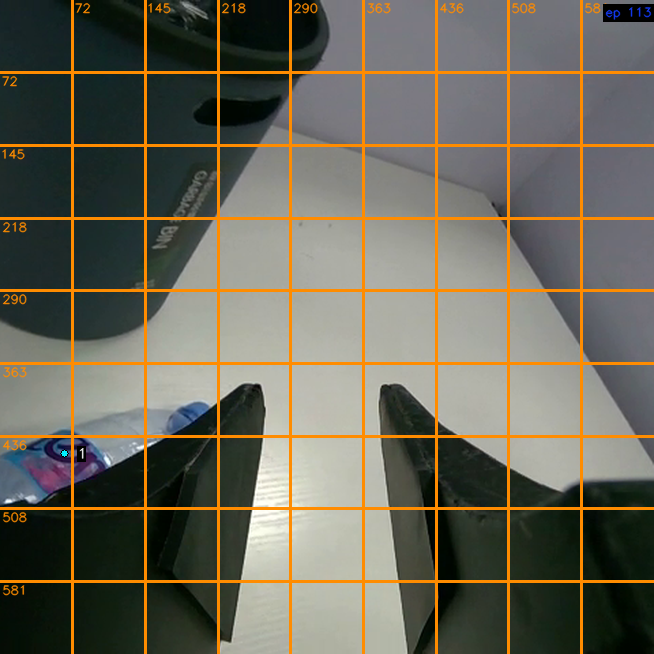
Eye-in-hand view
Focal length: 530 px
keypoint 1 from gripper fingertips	0.180 m
